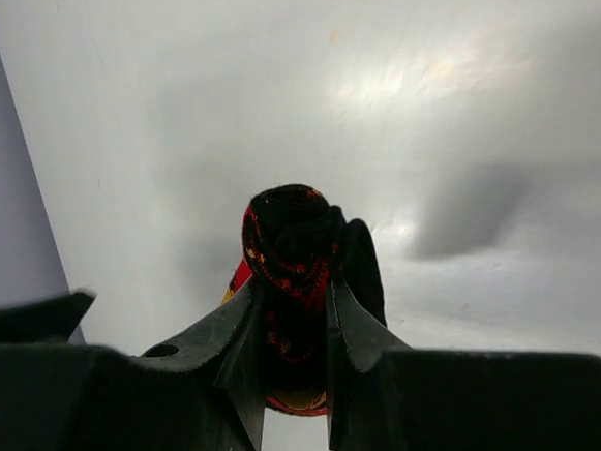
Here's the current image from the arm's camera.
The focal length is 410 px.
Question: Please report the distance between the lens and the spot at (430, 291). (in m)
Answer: Approximately 0.246 metres.

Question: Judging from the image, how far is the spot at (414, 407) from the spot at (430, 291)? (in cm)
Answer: Approximately 22.9 centimetres.

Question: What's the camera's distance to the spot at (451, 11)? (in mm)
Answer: Approximately 194 millimetres.

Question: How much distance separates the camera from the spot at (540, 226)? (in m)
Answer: Approximately 0.195 metres.

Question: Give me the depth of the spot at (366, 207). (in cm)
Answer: Approximately 25.9 centimetres.

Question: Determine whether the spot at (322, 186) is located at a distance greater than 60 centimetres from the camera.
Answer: Nope.

